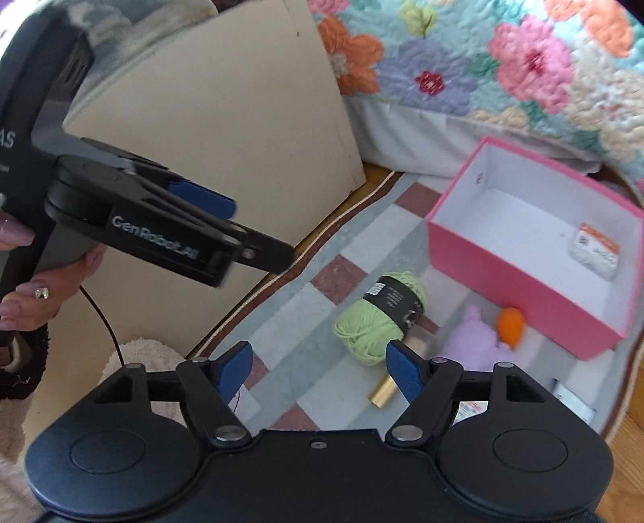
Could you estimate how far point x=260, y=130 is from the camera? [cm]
34 cm.

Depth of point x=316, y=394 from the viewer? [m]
0.37 m.

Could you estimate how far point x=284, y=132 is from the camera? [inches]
14 in.

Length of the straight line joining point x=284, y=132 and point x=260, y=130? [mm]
38 mm.

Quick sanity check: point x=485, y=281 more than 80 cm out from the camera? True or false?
False.

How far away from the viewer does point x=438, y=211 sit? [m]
0.33 m.

